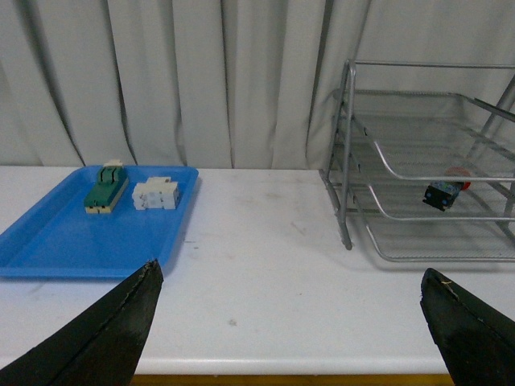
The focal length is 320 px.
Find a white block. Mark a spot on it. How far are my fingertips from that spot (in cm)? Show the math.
Where the fingertips would meet: at (285, 265), depth ≈ 10.2 cm
White block: at (157, 194), depth ≈ 58.5 cm
Forward = object depth - fingertip depth = 58.5 - 10.2 = 48.3 cm
Right of the fingertips ≈ -19.1 cm
Down from the fingertips ≈ -2.8 cm
Total distance = √(forward² + right² + down²) = √(48.3² + (-19.1)² + (-2.8)²) = 52.0 cm
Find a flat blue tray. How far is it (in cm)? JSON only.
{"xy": [73, 242], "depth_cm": 51.8}
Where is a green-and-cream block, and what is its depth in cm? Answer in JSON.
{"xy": [107, 192], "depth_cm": 59.3}
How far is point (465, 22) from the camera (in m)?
0.572
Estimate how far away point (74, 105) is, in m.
0.656
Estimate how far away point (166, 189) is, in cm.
59.1
